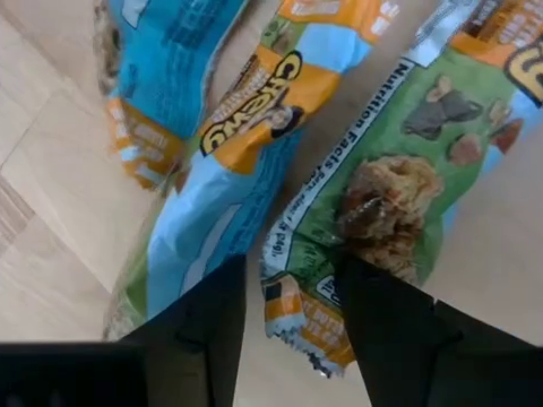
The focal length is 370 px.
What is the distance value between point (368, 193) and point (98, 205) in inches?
3.50

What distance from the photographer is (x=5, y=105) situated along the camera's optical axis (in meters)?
0.121

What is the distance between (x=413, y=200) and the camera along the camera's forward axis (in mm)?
87

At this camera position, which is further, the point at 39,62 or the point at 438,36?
the point at 39,62

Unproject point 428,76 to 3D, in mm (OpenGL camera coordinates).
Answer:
(36, 29, -85)

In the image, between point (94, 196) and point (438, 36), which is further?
point (94, 196)

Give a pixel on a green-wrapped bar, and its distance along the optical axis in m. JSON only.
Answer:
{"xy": [381, 193], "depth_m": 0.088}

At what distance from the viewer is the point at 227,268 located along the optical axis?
0.303ft

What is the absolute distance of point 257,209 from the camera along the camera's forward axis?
0.099 m

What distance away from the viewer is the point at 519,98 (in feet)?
0.266

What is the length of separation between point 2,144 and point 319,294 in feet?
0.388

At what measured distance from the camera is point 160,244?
89mm

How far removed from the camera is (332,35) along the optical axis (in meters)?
0.082

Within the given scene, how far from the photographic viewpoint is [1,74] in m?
0.119

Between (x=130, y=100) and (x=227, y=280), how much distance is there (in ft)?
0.199

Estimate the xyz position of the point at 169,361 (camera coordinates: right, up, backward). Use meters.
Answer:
(-0.011, -0.018, -0.040)

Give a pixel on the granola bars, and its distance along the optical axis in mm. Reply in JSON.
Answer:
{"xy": [348, 193], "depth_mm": 90}

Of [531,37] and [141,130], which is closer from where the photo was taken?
[531,37]

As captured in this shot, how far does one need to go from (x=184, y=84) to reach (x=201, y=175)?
0.038 meters
